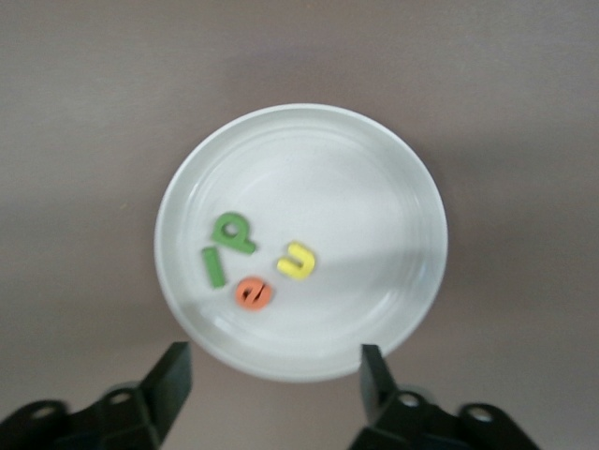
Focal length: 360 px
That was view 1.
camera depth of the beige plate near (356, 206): 260 mm
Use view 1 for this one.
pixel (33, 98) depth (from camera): 244 mm
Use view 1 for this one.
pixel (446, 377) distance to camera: 303 mm
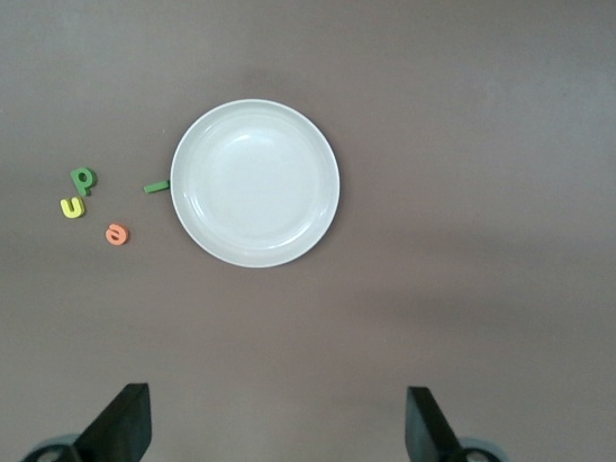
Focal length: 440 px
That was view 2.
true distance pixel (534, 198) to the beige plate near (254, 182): 343 mm
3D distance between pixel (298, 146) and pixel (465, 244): 241 mm
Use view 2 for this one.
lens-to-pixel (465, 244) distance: 544 mm
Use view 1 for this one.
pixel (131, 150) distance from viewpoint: 254 mm
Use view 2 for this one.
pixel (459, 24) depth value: 488 mm
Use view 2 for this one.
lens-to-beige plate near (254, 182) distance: 530 mm
